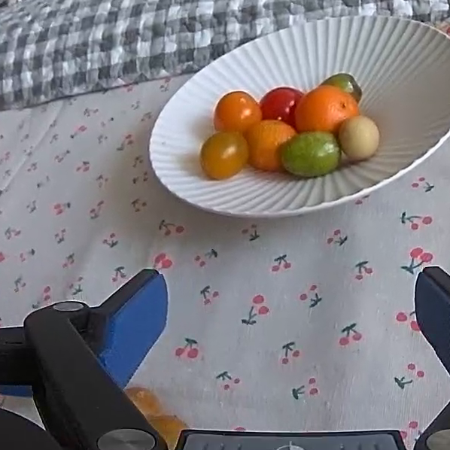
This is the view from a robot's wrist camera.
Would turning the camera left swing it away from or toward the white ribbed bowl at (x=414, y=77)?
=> Away from
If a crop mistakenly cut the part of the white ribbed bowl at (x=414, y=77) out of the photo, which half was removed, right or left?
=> Right
